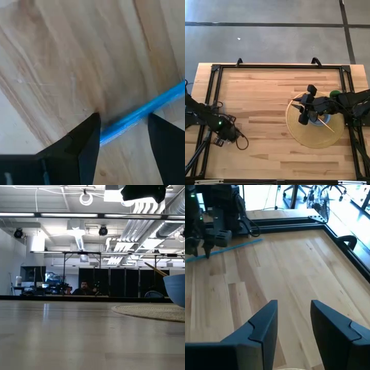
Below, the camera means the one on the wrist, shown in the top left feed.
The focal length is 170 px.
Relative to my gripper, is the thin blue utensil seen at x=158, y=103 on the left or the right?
Right
